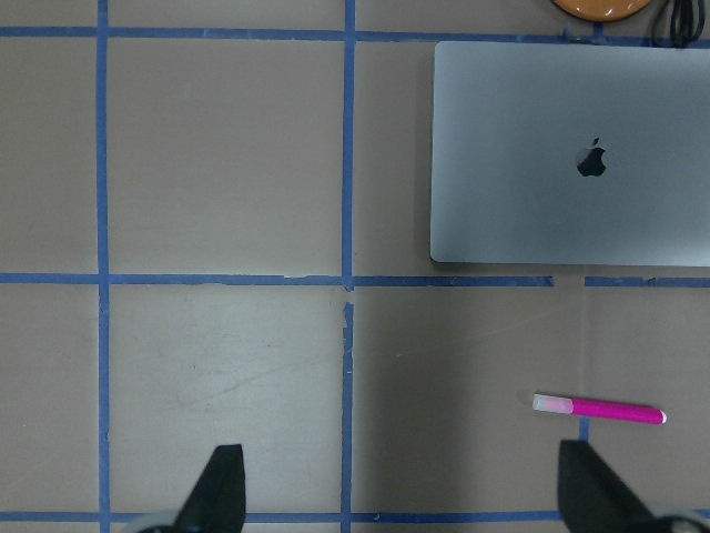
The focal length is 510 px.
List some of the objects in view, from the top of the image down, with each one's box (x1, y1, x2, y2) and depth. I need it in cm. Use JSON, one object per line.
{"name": "silver laptop", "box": [430, 42, 710, 266], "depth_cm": 50.1}
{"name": "pink marker", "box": [532, 394, 667, 425], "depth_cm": 51.2}

